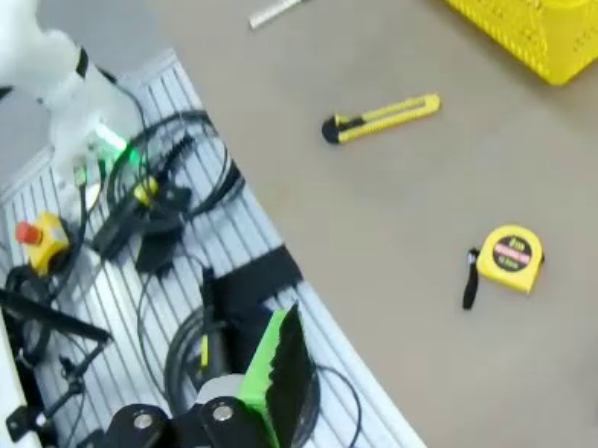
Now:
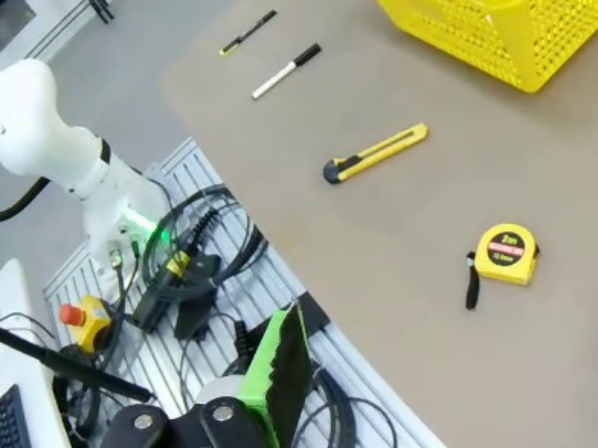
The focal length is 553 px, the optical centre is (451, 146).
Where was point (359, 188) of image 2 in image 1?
[360, 154]
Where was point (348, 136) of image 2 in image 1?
[352, 92]
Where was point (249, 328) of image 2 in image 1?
[217, 275]
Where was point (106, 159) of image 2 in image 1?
[81, 72]
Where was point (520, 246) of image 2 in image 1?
[528, 253]
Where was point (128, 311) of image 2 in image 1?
[88, 236]
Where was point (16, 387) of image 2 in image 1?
out of view
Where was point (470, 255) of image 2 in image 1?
[473, 252]
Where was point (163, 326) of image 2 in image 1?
[124, 256]
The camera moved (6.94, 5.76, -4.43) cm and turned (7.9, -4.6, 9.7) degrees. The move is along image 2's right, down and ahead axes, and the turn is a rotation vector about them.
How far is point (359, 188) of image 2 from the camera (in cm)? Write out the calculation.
Same point in image 1: (360, 154)
Lens distortion: small
Without the rotation = (360, 154) rotated by (-7.9, 4.6, -9.7) degrees = (413, 242)
Shift in x = 413 − 359 = 54 px
Pixels from centre = 413 − 451 = -38 px
Depth = (focal length × move right − pixels from centre × move ahead) ÷ shift = (553 × 6.94 − (-38) × (-4.43)) ÷ 54 = (3837.82 − 168.34) ÷ 54 = 3669.48 ÷ 54 = 68.0 cm
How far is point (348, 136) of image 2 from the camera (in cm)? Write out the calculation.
Same point in image 1: (352, 92)
Lens distortion: small
Without the rotation = (352, 92) rotated by (-7.9, 4.6, -9.7) degrees = (396, 182)
Shift in x = 396 − 348 = 48 px
Pixels from centre = 396 − 451 = -55 px
Depth = (focal length × move right − pixels from centre × move ahead) ÷ shift = (553 × 6.94 − (-55) × (-4.43)) ÷ 48 = (3837.82 − 243.65) ÷ 48 = 3594.17 ÷ 48 = 74.9 cm
